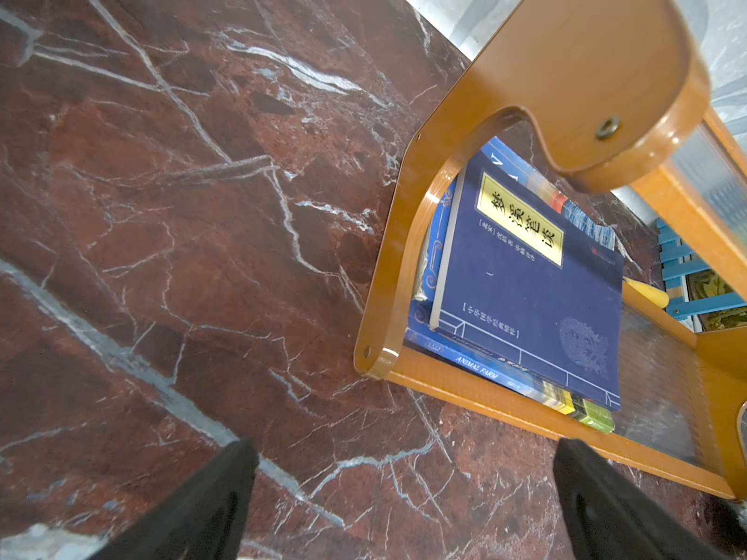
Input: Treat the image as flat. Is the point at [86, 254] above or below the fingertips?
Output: above
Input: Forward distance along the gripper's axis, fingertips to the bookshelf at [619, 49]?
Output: 2 inches
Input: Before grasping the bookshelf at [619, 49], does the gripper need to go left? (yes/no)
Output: no
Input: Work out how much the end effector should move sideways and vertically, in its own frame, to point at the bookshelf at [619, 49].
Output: right 3 inches, up 4 inches
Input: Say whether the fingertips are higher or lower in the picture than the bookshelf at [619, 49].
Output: lower
